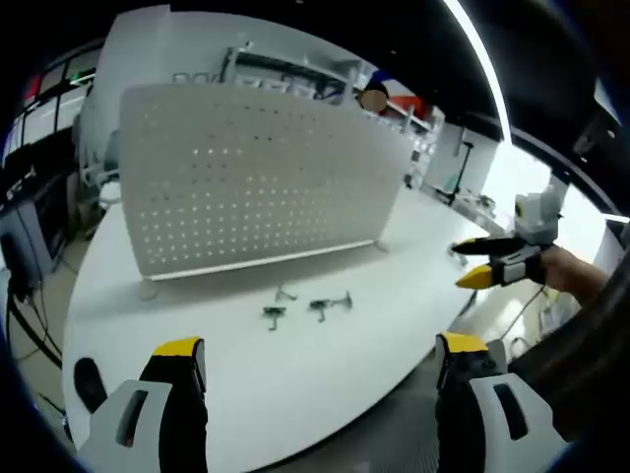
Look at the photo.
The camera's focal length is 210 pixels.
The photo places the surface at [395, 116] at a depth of 322.5 cm.
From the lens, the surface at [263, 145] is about 33.5 cm away.
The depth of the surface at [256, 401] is 22.3 cm.
